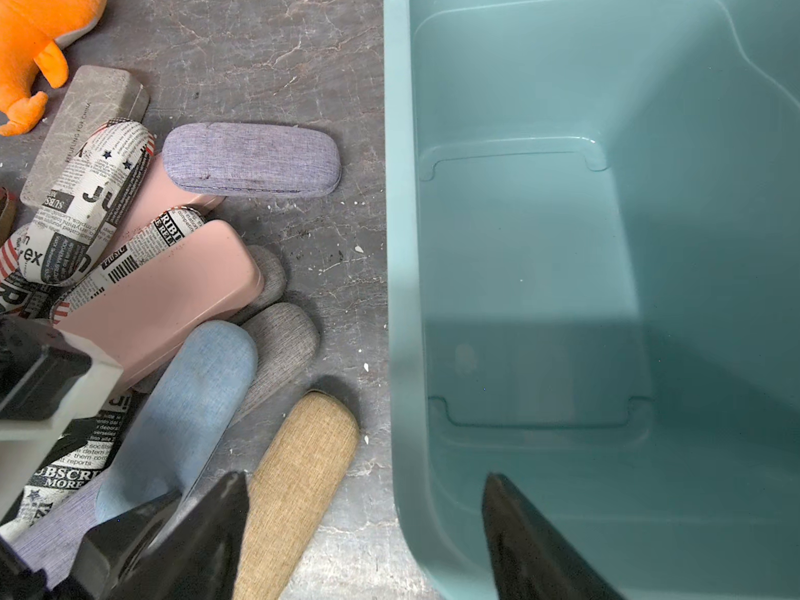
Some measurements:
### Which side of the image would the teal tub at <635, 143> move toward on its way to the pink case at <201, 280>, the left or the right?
Left.

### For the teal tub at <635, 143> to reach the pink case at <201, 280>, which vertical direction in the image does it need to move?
Down.

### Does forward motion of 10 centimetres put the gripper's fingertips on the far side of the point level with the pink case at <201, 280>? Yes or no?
No.

